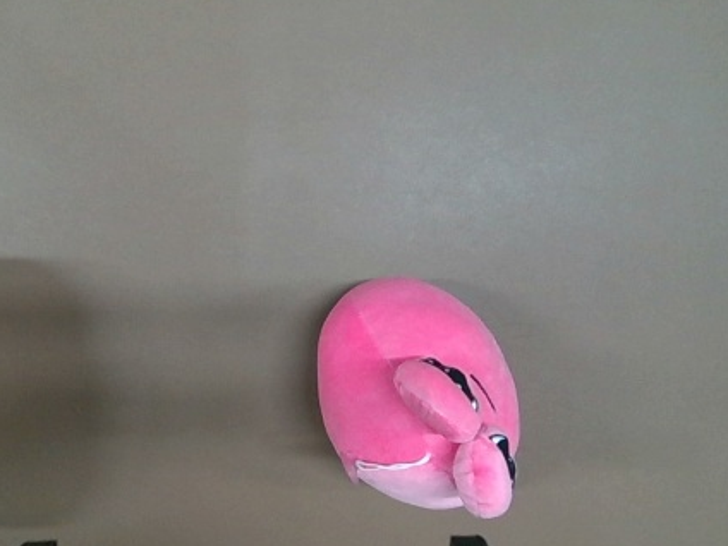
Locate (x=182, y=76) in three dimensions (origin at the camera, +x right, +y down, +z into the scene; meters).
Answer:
(-0.158, -0.171, 0.576)

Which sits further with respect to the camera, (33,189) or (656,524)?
(656,524)

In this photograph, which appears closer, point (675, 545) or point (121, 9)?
point (121, 9)

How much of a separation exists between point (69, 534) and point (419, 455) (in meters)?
0.373

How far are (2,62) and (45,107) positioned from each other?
0.054 m

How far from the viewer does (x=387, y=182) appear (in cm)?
59.0

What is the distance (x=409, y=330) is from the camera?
47.7cm

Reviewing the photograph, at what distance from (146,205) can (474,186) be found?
28.9 cm

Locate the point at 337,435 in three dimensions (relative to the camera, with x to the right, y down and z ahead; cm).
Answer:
(-2.1, 12.3, 49.8)

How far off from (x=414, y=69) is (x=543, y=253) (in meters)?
0.194

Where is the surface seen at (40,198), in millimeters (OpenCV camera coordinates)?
(-291, -68, 576)

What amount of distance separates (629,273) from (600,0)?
0.760 ft

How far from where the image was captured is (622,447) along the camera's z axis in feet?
2.015

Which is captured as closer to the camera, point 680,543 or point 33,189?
point 33,189

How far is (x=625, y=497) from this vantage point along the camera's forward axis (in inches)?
24.29

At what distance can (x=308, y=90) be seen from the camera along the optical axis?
58.1 cm

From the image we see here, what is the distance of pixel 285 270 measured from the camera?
1.938 ft

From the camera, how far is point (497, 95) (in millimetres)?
588

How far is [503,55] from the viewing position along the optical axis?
58.6 cm

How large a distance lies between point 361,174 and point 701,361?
34.3cm

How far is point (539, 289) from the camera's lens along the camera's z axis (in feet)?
1.973
